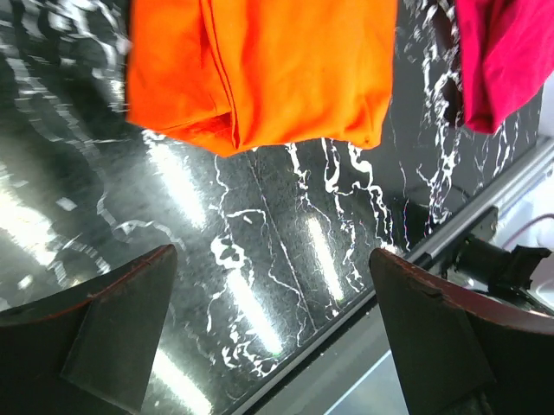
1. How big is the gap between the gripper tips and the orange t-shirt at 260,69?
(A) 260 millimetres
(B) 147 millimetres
(B)
